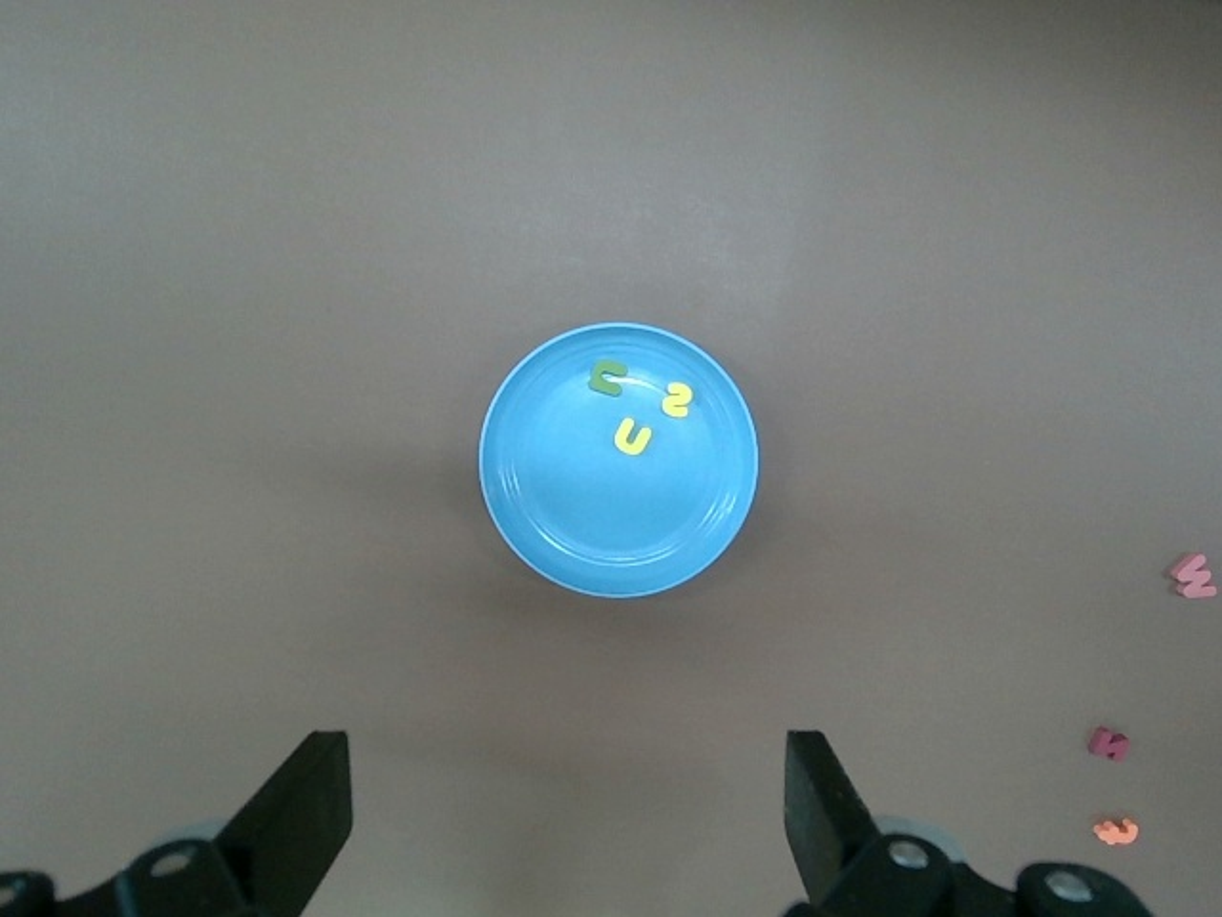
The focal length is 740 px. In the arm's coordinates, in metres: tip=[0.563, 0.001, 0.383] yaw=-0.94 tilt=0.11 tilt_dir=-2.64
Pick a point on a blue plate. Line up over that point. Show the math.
Blue plate: at (617, 444)
Where the gripper would land: (609, 449)
Offset right in the picture ≈ 0.006 m
Offset up in the picture ≈ 0.003 m
Picture right, in the arm's axes = (cos(yaw), sin(yaw)) = (cos(-0.94), sin(-0.94)) = (0.590, -0.808)
Picture up, in the arm's axes = (-sin(yaw), cos(yaw)) = (0.808, 0.590)
Move = offset right × picture right + offset up × picture up = 0.006 × (0.590, -0.808) + 0.003 × (0.808, 0.590) = (0.006, -0.003) m
Target = tip + move = (0.563, 0.001) + (0.006, -0.003) = (0.569, -0.002) m
Distance to move = √(0.006² + (-0.003)²) = 0.007 m
Lined up already (within 0.02 m)? 0.007 < 0.02, so yes
